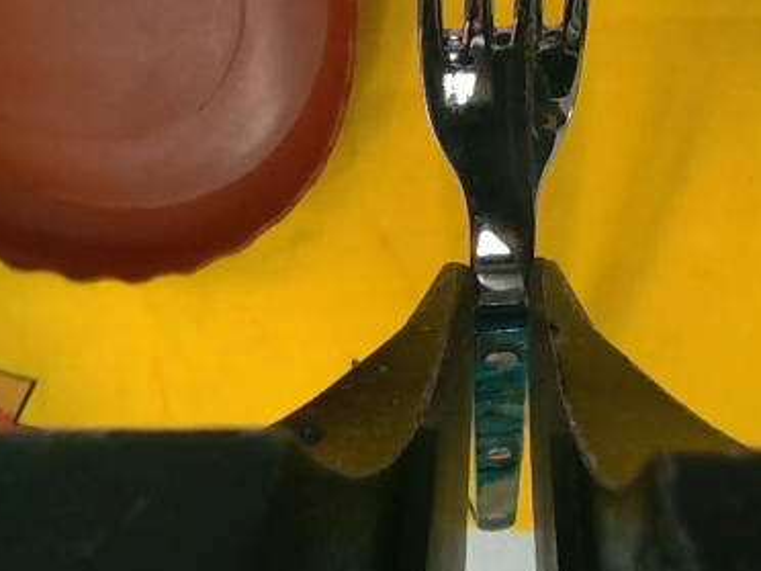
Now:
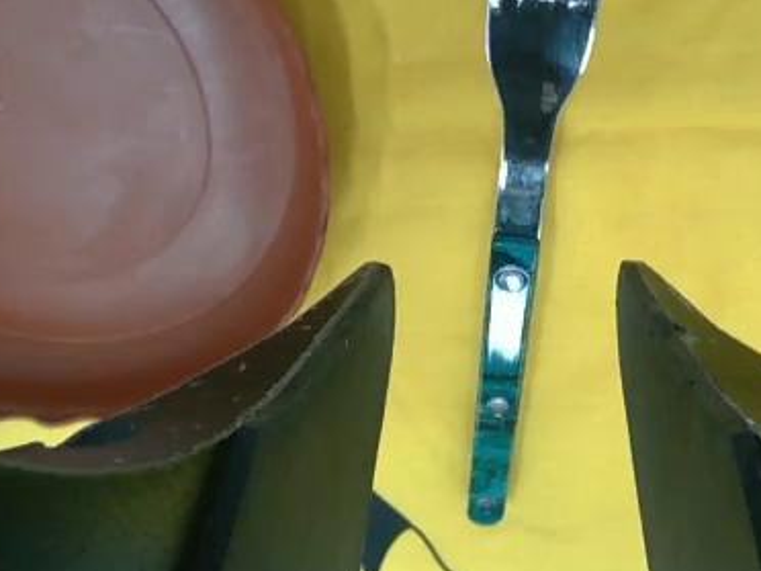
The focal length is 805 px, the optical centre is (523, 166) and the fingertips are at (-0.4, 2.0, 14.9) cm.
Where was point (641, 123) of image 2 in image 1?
[676, 12]
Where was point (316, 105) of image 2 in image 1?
out of view
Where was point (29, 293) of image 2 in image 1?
[63, 151]
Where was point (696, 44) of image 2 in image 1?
out of view
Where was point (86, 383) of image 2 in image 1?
[111, 245]
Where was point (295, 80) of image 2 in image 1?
out of view
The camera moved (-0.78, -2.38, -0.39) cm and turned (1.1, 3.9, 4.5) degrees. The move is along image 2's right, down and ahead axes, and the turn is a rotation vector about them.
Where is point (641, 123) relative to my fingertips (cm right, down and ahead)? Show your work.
In image 1: (676, 12)
Lens distortion: small
Corrected for the turn = (676, 12) rotated by (-1.1, -3.9, -4.5) degrees = (608, 20)
Parallax in y = 20 - 123 = -103 px
Pixels from centre = 20 - 166 = -146 px
Depth = (focal length * move down - pixels from centre * move ahead) / parallax = (805 * (-2.38) - (-146) * (-0.39)) / (-103) = (-1915.9 - 56.94) / (-103) = -1972.84 / (-103) = 19.2 cm
Right of the camera = (x - centre x) * depth / focal length = (641 - 523) * 19.2 / 805 = 2.8 cm
Down from the camera = (y - centre y) * depth / focal length = (123 - 166) * 19.2 / 805 = -1.0 cm
Offset = (right, down, depth) - fingertips = (2.8, -1.0, 19.2) - (-0.4, 2.0, 14.9) = (3.2, -3.0, 4.3) cm
Would the fingertips close on that exact spot? no
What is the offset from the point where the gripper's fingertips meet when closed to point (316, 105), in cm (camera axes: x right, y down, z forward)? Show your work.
In image 1: out of view, so can't triangulate
Depth by eye ≈ 17.5 cm
Right of the camera = (x - centre x) * depth / focal length = (316 - 523) * 17.5 / 805 = -4.5 cm
Down from the camera = (y - centre y) * depth / focal length = (105 - 166) * 17.5 / 805 = -1.3 cm
Offset = (right, down, depth) - fingertips = (-4.5, -1.3, 17.5) - (-0.4, 2.0, 14.9) = (-4.1, -3.3, 2.6) cm
Would the fingertips close on that exact spot? no
